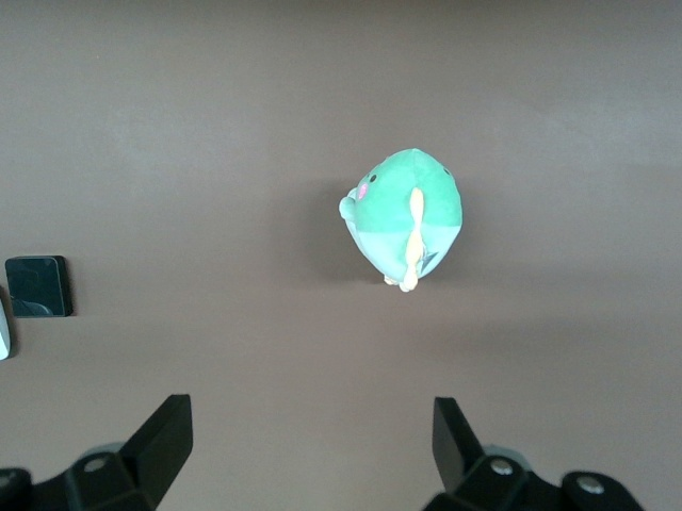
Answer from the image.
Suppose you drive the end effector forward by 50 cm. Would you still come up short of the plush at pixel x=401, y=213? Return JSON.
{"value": false}

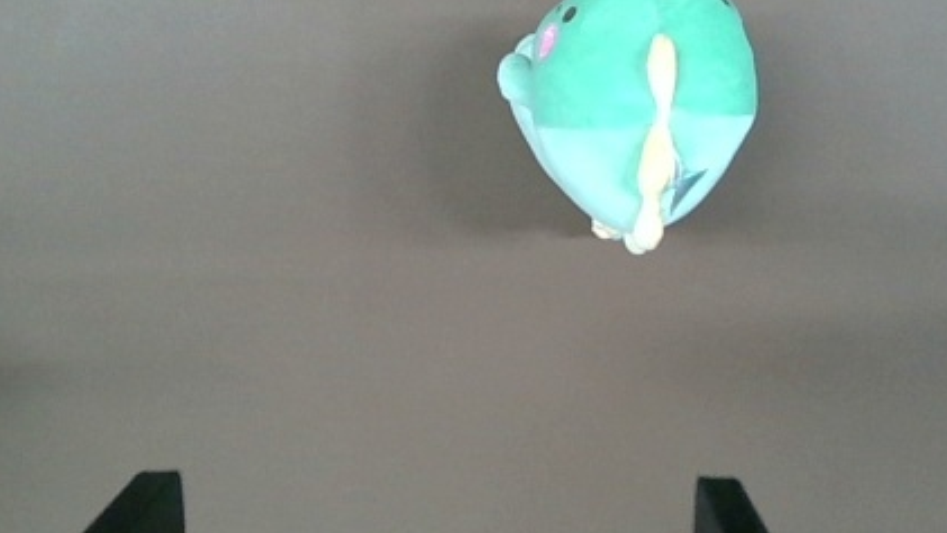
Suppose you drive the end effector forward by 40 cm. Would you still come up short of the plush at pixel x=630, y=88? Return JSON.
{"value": false}

